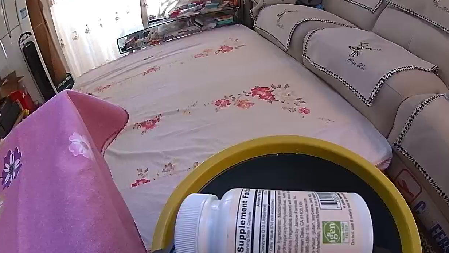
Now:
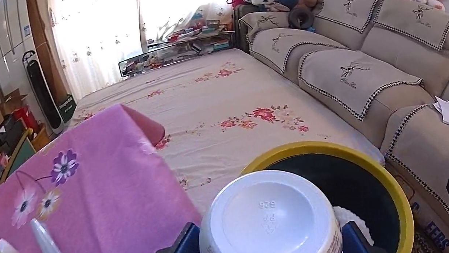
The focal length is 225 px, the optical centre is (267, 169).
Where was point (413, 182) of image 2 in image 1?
[421, 179]
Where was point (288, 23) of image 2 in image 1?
[295, 0]
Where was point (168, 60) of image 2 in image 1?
[168, 36]
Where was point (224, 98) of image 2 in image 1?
[222, 75]
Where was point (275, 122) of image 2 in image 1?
[274, 103]
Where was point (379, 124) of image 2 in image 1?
[389, 111]
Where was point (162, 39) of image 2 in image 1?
[164, 15]
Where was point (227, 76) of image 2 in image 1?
[228, 52]
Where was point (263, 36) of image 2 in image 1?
[268, 11]
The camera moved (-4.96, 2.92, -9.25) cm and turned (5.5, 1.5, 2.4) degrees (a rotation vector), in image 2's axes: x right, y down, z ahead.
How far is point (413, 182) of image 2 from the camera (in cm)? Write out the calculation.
Match in image 1: (421, 179)
Lens distortion: too large to triangulate
Depth by eye: about 85.5 cm
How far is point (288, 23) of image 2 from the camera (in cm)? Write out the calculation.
Match in image 1: (295, 0)
Lens distortion: too large to triangulate
Depth by eye: about 175.2 cm
